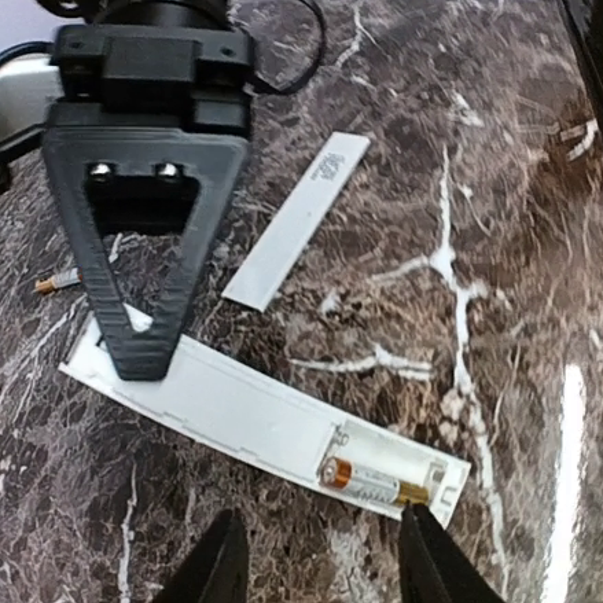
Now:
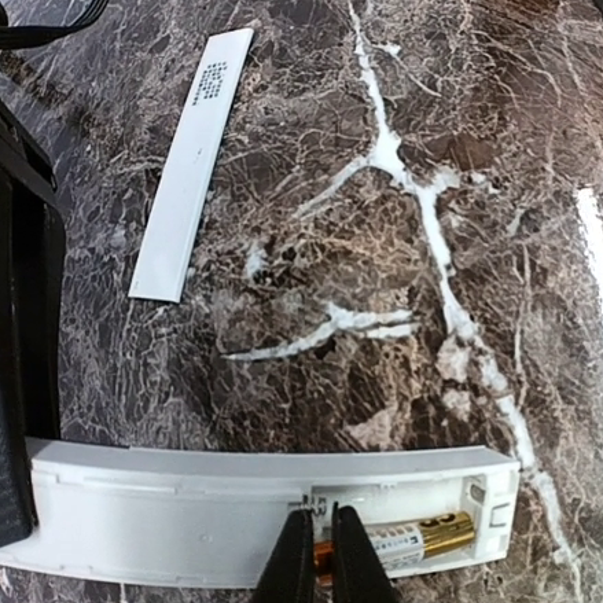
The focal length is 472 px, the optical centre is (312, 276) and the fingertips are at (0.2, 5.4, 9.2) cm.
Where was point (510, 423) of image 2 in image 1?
[480, 455]
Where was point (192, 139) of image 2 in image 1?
[305, 203]
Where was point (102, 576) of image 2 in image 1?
[188, 430]
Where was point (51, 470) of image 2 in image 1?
[193, 345]
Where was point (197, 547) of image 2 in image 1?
[263, 431]
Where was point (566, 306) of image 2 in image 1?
[537, 390]
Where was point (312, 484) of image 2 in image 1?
[347, 418]
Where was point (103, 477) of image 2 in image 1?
[226, 362]
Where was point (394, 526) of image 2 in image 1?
[384, 474]
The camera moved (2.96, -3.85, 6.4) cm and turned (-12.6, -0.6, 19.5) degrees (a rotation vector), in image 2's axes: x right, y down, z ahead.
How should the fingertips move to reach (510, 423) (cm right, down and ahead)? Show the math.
In image 1: (480, 455)
Lens distortion: large, but it mostly cancels out here
Without the rotation = (480, 455) rotated by (12.6, 0.6, -19.5) degrees = (509, 283)
Disparity in y = 283 - 423 = -140 px
Pixels from centre = 283 - 276 = 7 px
Depth = (focal length * move down - pixels from centre * move ahead) / disparity = (472 * (-3.85) - 7 * 6.4) / (-140) = (-1817.2 - 44.8) / (-140) = -1862 / (-140) = 13.3 cm
Right of the camera ≈ 6.1 cm
Down from the camera ≈ 4.6 cm
Offset = (right, down, depth) - fingertips = (6.1, 4.6, 13.3) - (0.2, 5.4, 9.2) = (5.9, -0.8, 4.1) cm
Would the fingertips close on that exact spot? no
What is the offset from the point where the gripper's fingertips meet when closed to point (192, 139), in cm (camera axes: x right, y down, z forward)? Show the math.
In image 1: (305, 203)
Lens distortion: too large to triangulate
Depth by eye ≈ 21.4 cm
Right of the camera ≈ -5.7 cm
Down from the camera ≈ -6.5 cm
Offset = (right, down, depth) - fingertips = (-5.7, -6.5, 21.4) - (0.2, 5.4, 9.2) = (-5.9, -11.9, 12.2) cm
Would the fingertips close on that exact spot? no
